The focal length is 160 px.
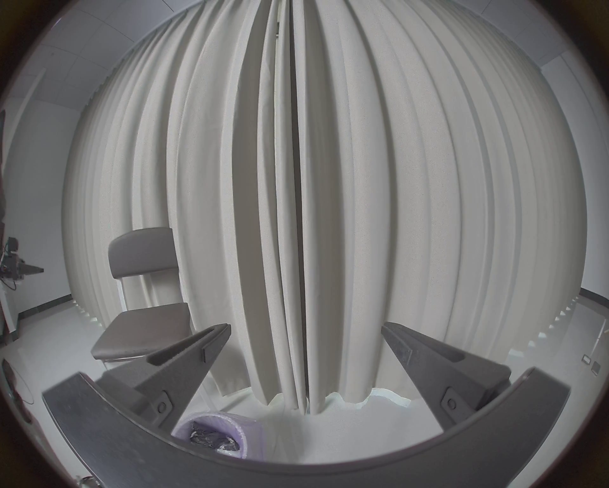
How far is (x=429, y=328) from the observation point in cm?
41.0

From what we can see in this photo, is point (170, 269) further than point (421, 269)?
Yes

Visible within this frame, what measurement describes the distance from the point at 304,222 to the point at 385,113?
0.42 metres

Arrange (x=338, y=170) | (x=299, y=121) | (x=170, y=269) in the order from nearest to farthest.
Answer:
(x=299, y=121), (x=338, y=170), (x=170, y=269)

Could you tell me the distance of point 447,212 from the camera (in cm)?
35.8

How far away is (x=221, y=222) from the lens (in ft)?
1.74

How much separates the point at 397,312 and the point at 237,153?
0.69 m

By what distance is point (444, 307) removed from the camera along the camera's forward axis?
1.247ft

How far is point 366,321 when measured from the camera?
466 millimetres

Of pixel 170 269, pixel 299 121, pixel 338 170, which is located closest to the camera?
pixel 299 121

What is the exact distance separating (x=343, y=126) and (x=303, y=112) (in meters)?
0.14

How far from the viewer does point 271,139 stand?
0.39 meters

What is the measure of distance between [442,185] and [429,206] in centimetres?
7.3

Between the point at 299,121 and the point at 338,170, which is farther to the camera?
the point at 338,170

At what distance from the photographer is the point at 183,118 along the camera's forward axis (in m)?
0.41

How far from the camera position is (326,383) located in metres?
0.52

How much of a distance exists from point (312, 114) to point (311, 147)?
10.4 cm

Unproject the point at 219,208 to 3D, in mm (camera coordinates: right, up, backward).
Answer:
(-292, 121, -523)

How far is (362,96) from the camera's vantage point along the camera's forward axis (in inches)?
14.52

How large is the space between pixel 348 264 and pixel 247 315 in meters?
0.35

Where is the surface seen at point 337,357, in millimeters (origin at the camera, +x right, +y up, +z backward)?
(127, -419, -527)

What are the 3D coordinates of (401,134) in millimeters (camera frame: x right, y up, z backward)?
(292, 328, -391)

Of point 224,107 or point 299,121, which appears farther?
point 224,107
